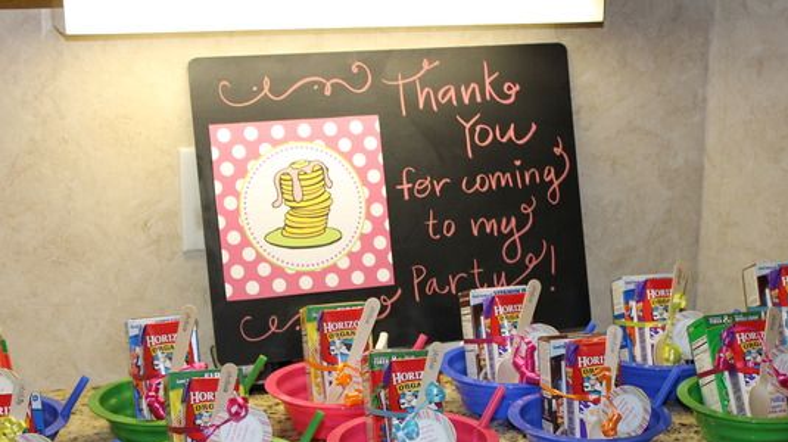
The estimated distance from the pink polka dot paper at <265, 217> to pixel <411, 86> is 0.22 m.
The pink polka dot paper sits 1.82 m from the camera.
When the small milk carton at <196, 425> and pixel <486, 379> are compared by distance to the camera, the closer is the small milk carton at <196, 425>.
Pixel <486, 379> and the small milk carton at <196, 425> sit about 0.39 m from each other.
